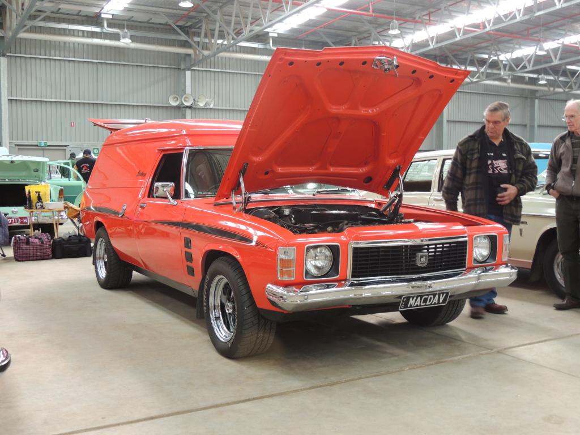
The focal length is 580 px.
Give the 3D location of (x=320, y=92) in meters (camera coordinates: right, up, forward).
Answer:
(0.21, 0.85, 3.93)

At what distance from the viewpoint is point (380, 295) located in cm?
354

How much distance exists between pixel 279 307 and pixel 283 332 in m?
1.24

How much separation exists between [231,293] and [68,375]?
3.79 ft

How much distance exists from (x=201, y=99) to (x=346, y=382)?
62.6ft

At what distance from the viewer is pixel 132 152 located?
5863 millimetres

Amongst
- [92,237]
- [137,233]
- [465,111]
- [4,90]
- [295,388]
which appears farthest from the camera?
[465,111]

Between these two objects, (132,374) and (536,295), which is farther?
(536,295)

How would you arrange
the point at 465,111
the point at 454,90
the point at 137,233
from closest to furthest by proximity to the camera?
the point at 454,90 < the point at 137,233 < the point at 465,111

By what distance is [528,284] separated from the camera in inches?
265

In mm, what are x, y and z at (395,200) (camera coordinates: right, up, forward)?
(849, 135, 4691)

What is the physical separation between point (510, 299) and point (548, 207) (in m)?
1.01

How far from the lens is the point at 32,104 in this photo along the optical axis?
20.0 meters

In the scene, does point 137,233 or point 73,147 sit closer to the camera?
point 137,233

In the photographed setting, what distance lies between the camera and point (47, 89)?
2017 cm

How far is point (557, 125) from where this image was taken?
29656 millimetres

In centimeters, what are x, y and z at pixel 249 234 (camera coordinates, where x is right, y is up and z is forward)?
(-26, -11, 366)

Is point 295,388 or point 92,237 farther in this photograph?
point 92,237

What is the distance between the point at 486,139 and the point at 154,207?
115 inches

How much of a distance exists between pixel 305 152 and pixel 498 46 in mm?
20767

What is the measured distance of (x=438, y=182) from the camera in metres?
6.74

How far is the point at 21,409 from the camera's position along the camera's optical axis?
3.14 meters

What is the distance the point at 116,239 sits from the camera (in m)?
5.83
